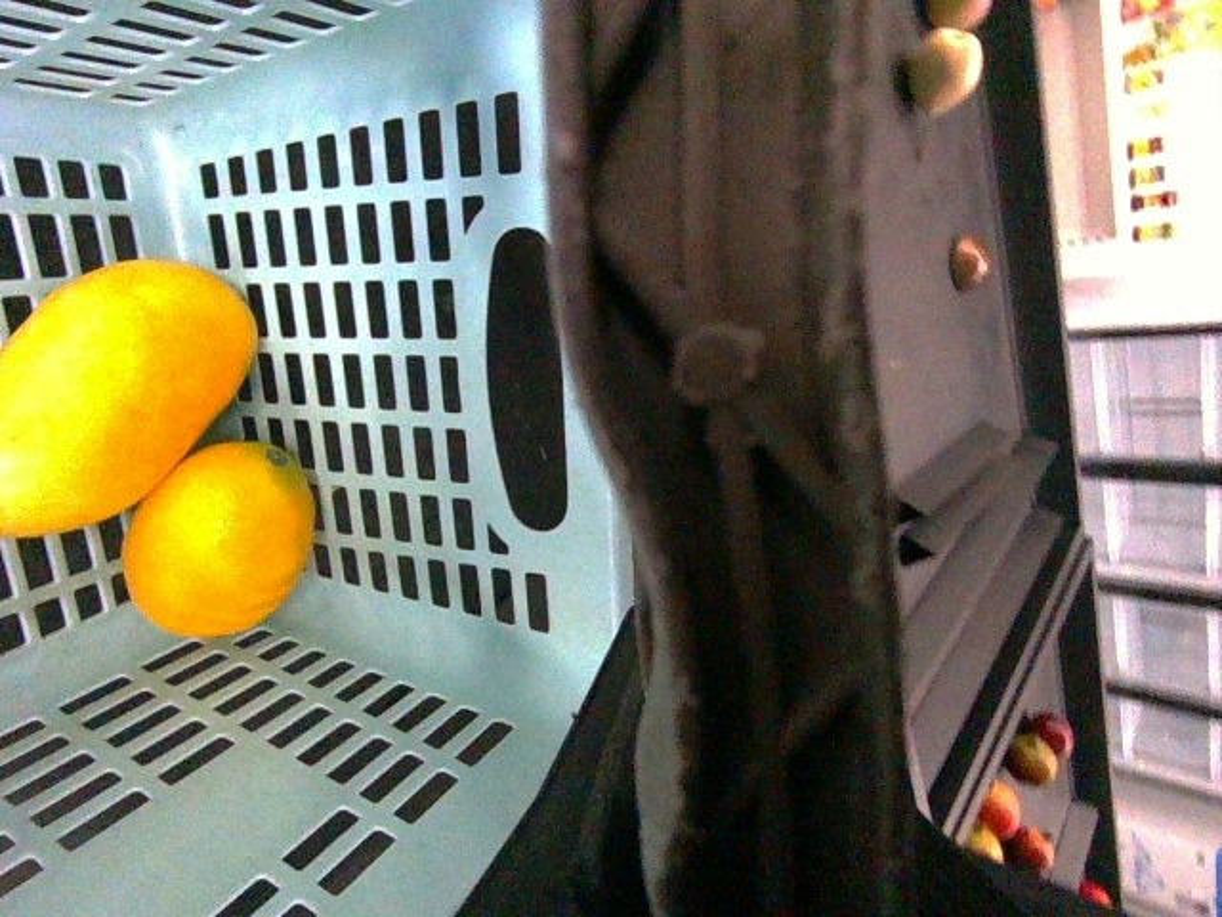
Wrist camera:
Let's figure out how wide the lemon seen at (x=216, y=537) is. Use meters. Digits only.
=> 0.081
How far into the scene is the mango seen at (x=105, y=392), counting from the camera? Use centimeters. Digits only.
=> 24.7
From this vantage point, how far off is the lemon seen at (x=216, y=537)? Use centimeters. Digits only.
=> 28.2
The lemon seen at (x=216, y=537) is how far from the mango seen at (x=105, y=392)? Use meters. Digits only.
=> 0.064
